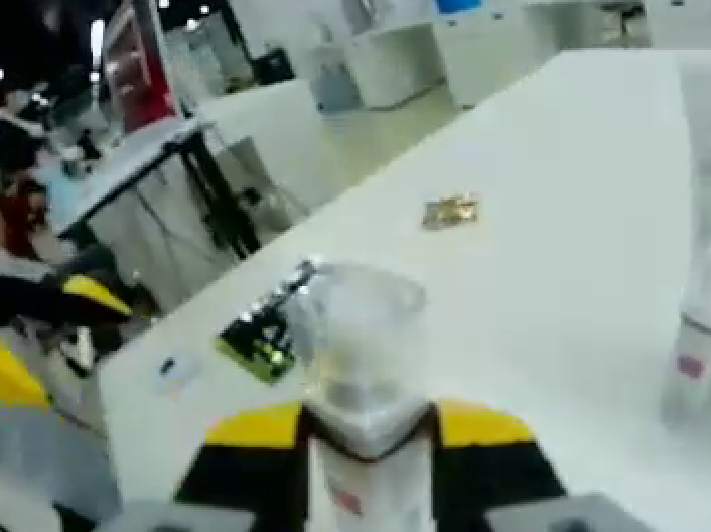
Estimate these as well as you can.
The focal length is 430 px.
**camera to the pump bottle at pixel (361, 395) distance pls
No need to be exact. Write numbers in words.**
Nine centimetres

**Give me the range from the camera to the surface at (554, 47). No need to be exact. Write numbers in words.**
Two hundred twenty-eight centimetres

**Is the surface at (659, 311) nearer than 50 centimetres to the camera or not?**
Yes

**Kindly provide the distance between the surface at (462, 317) and the pump bottle at pixel (361, 395). No need to be exact. Write numbers in words.**
Twenty-six centimetres

